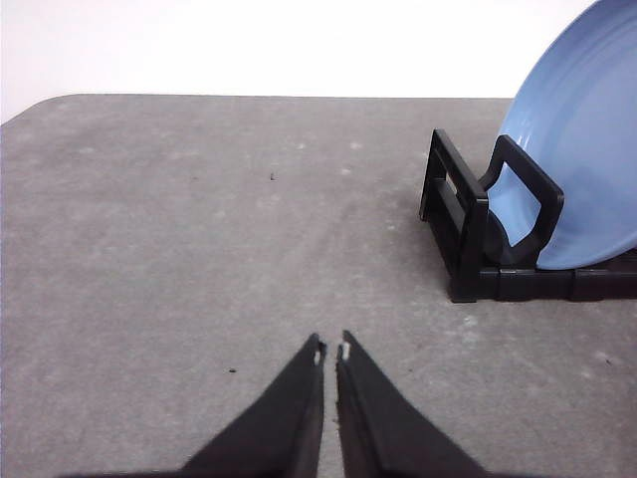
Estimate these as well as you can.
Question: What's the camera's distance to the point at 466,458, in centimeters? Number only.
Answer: 7.2

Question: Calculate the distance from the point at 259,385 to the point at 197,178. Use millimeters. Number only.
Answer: 270

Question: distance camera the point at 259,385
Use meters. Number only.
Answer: 0.248

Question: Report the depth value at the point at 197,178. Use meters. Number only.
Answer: 0.457

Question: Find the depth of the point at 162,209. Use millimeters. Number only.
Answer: 405

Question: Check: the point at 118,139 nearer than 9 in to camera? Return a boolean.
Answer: False

